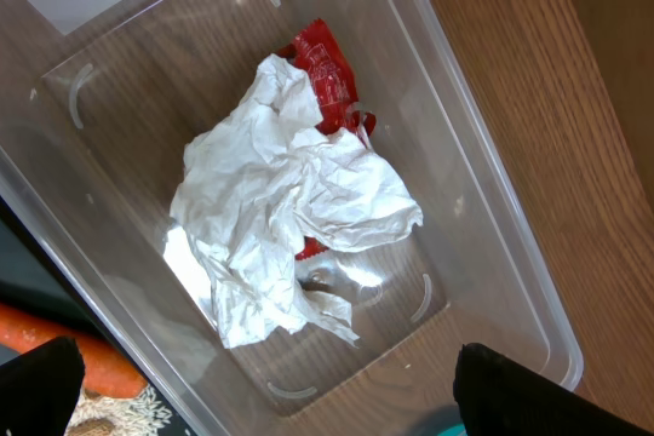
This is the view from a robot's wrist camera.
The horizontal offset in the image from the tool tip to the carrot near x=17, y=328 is 5.8 in to the left.
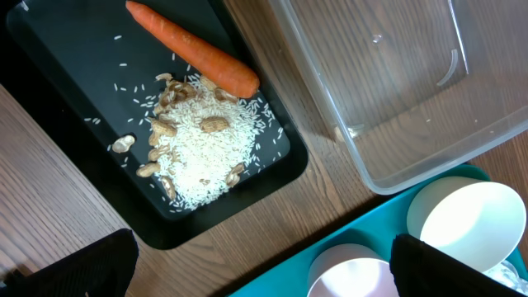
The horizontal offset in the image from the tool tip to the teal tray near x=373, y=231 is 5.4 in to the right.
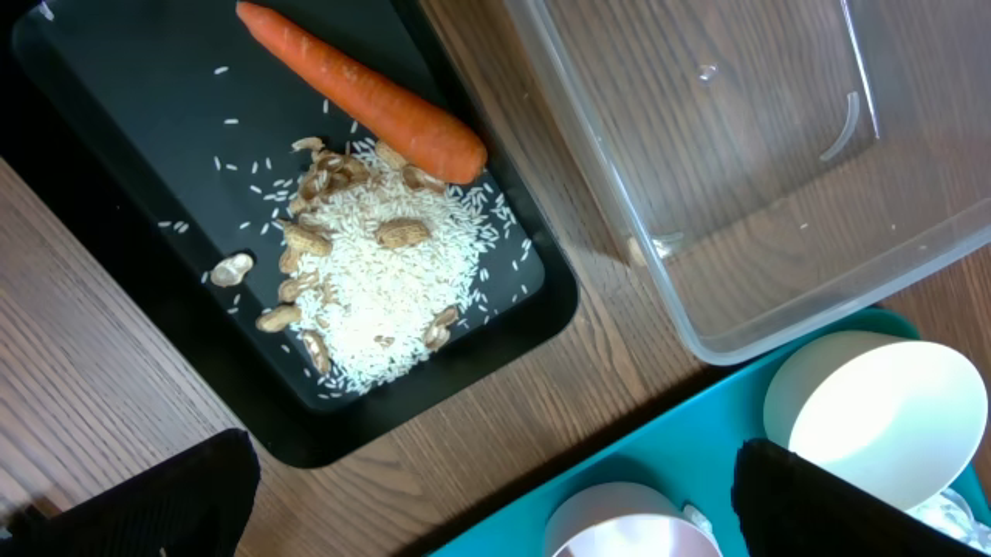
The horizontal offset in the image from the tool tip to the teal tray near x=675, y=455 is 4.7 in to the right.
